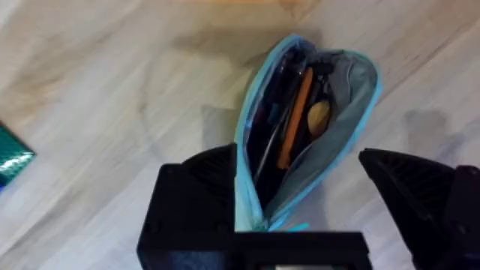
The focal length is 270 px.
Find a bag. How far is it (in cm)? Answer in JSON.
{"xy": [354, 79], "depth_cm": 27.2}
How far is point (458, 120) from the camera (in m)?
0.336
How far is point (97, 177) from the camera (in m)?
0.352
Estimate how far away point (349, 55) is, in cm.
27.2
